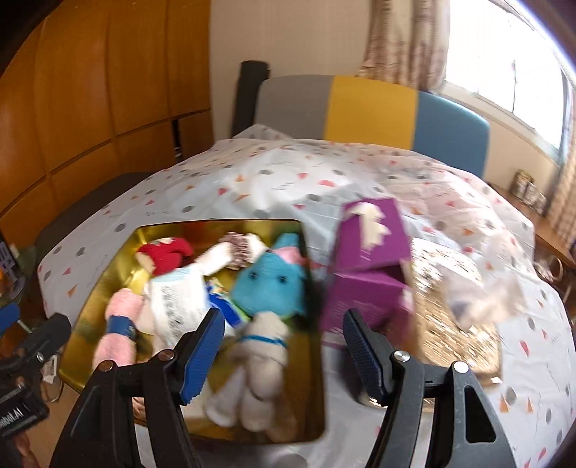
Input: What's the distance from my viewpoint to the point at (225, 377)?
Output: 187 millimeters
Input: Where in the image can you see a purple box?
Output: (370, 262)
